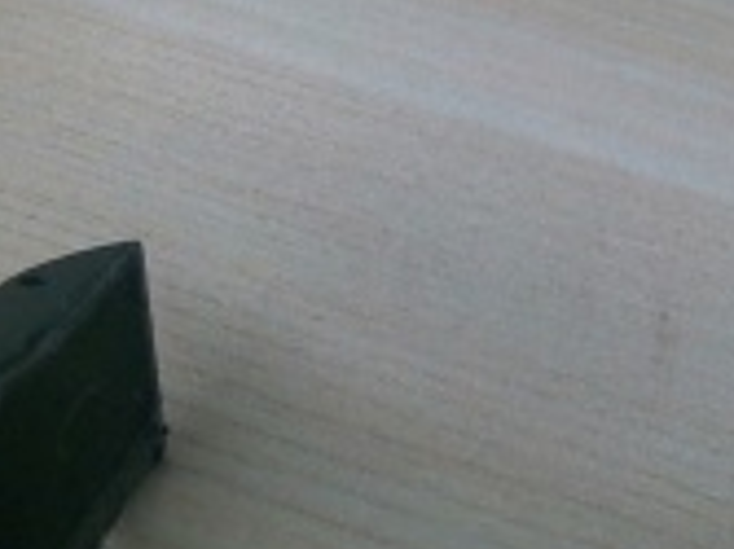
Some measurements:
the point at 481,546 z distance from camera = 3.8 in
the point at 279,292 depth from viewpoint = 4.4 in
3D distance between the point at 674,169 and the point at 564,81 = 0.7 in
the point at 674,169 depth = 4.4 in
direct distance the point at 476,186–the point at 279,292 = 1.0 in
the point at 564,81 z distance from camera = 4.7 in
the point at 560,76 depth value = 4.7 in
